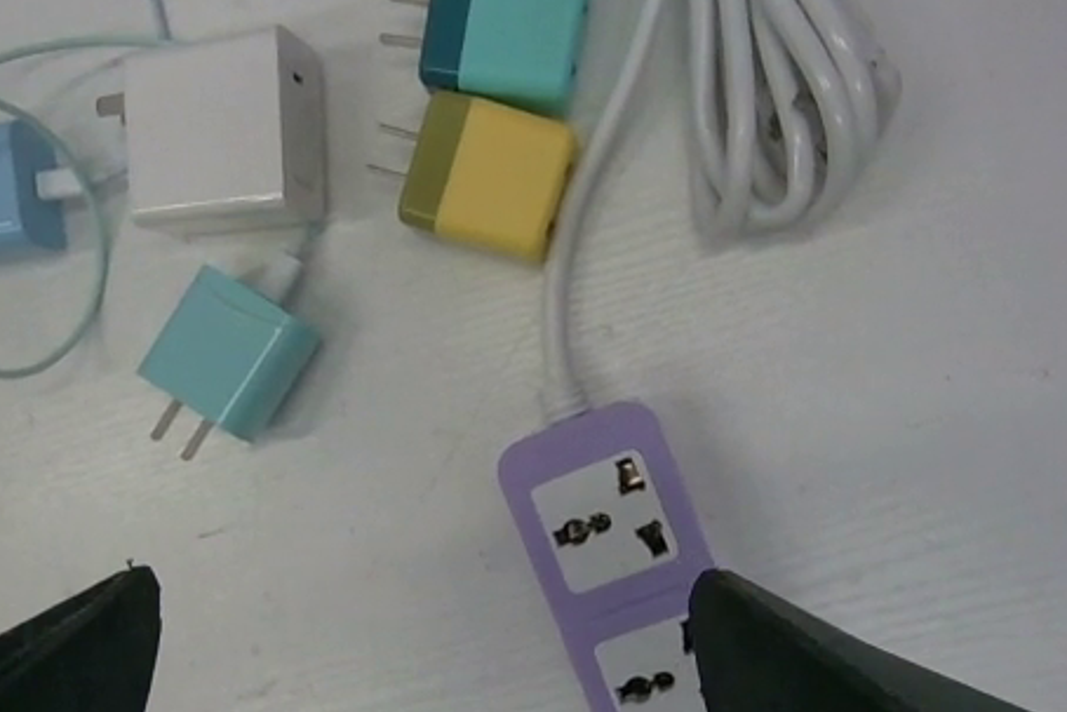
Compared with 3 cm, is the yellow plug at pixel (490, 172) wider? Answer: Yes.
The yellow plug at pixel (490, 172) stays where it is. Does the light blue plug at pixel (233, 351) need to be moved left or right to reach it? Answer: right
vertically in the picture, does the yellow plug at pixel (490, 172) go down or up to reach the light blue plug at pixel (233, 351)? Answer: down
